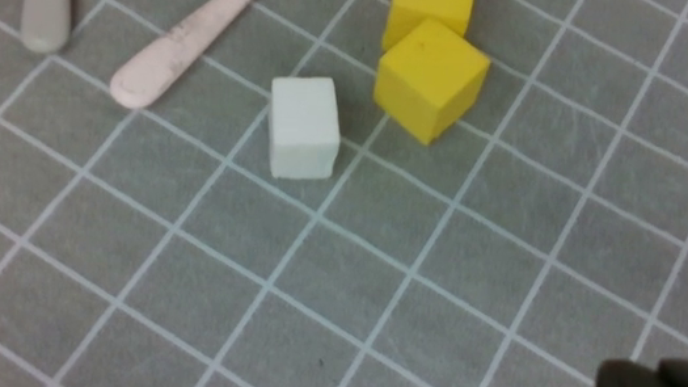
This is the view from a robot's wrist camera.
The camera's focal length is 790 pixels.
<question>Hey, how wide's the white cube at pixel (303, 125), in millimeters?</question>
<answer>29</answer>
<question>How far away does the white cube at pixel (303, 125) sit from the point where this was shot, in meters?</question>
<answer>0.332</answer>
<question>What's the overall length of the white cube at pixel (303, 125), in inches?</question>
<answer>1.8</answer>
